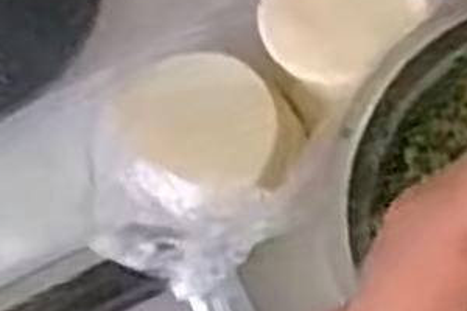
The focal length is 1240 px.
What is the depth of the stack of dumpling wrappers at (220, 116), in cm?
60.3
